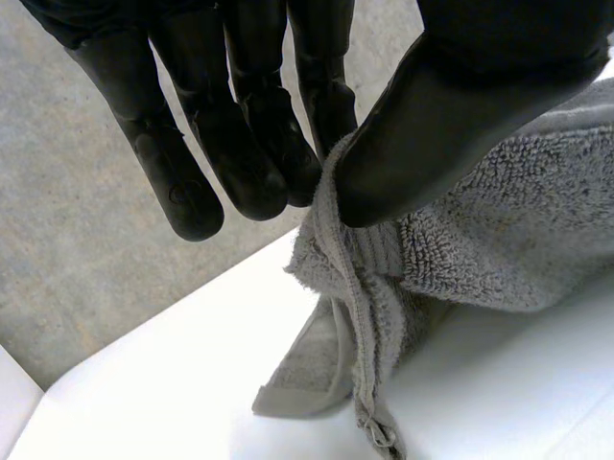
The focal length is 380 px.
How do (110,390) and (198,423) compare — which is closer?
(198,423)

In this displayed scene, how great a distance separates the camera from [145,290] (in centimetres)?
61.0

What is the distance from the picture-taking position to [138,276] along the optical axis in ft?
1.982

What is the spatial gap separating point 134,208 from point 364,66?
476mm

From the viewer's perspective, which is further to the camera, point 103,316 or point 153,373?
point 103,316

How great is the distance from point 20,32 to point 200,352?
1.628 feet

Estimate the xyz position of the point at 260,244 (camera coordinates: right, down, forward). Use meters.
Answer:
(-0.084, 0.021, 0.669)

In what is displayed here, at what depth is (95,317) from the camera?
58.8cm

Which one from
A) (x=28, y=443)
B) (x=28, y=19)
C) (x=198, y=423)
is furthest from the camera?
(x=28, y=19)

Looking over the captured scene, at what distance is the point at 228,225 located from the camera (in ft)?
2.120

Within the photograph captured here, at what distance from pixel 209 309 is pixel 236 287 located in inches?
1.94

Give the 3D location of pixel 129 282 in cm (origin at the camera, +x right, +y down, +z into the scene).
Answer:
(-28.5, 7.9, 60.0)

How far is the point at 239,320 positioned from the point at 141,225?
0.261 m

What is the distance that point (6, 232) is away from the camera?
1.748 feet

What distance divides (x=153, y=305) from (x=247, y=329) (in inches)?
10.53

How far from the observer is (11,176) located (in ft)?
1.727

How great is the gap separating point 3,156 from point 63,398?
1.121 ft

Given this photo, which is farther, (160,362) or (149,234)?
(149,234)

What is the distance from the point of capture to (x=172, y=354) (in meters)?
0.453

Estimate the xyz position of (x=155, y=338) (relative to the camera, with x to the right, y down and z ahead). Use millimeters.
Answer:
(-212, 148, 523)

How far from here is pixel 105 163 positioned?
1.857ft

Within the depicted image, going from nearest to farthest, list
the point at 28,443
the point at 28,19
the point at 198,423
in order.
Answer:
the point at 198,423 → the point at 28,443 → the point at 28,19

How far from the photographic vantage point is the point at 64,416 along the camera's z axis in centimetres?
44.0
